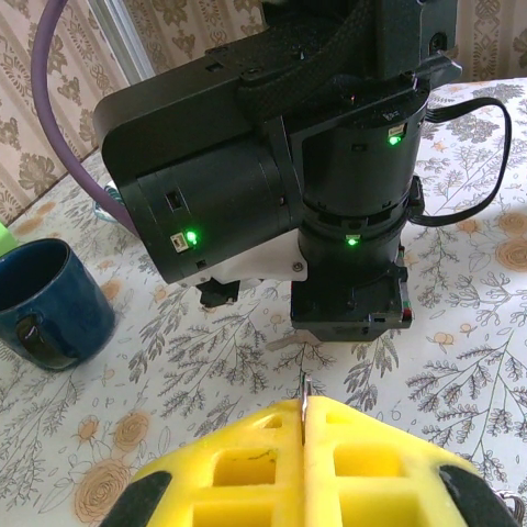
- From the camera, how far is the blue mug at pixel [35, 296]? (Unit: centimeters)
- It's roughly 32 centimeters from the lens.
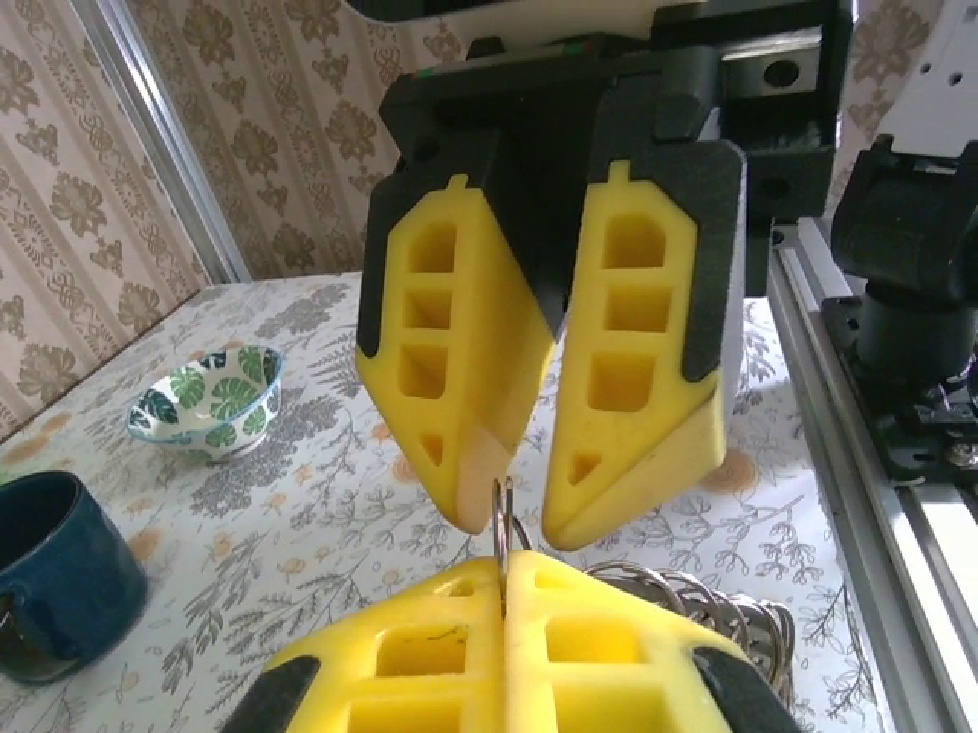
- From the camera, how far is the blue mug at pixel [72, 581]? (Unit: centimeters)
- It's roughly 31 centimeters from the lens.
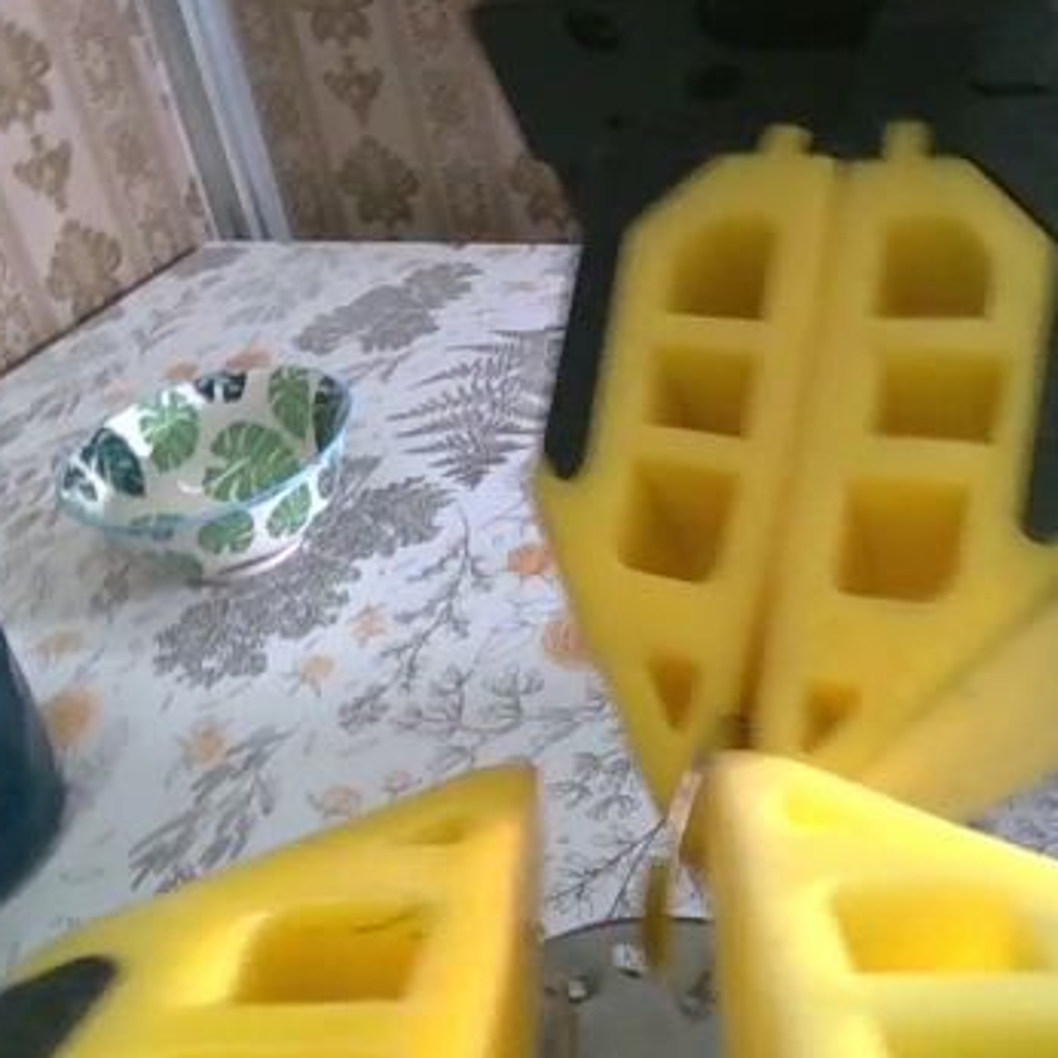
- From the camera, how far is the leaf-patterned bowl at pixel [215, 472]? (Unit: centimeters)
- It's roughly 54 centimeters from the lens.
